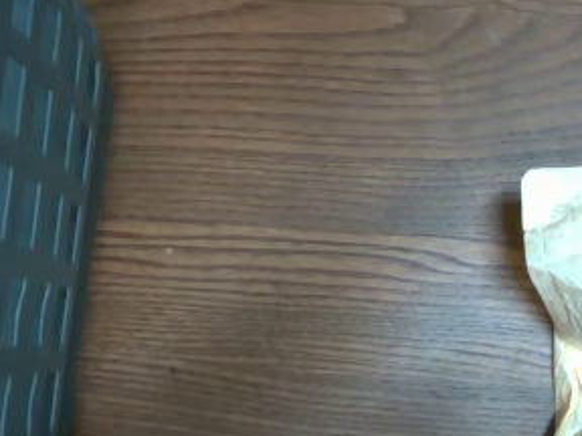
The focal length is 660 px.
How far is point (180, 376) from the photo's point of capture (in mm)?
332

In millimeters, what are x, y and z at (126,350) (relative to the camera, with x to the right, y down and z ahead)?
(-81, 67, 338)

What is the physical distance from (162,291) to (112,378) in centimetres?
5.0

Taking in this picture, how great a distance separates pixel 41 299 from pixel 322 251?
12.9 cm

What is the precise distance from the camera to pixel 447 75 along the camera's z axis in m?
0.340

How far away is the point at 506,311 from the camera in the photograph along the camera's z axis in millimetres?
312

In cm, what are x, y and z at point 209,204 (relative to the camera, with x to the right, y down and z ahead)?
(-4.1, -0.6, 34.6)

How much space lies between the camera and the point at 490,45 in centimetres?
34.0

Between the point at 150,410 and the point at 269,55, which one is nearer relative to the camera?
the point at 150,410

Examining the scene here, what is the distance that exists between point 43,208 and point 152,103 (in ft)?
0.350

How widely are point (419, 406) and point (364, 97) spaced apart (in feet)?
0.524

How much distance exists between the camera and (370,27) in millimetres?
352

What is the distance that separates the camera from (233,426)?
323mm

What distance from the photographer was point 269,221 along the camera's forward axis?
0.340 metres

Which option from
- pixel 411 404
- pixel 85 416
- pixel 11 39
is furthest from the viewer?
pixel 85 416

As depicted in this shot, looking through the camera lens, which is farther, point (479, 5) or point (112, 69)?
point (112, 69)

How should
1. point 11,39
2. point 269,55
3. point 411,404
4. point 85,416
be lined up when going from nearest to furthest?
point 11,39 → point 411,404 → point 85,416 → point 269,55

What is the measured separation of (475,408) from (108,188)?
0.715ft

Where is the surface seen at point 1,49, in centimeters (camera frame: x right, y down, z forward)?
(-9.5, -5.5, 23.5)

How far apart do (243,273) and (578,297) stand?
16.2cm

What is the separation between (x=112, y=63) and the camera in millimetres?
369

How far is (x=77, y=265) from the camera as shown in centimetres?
32.0
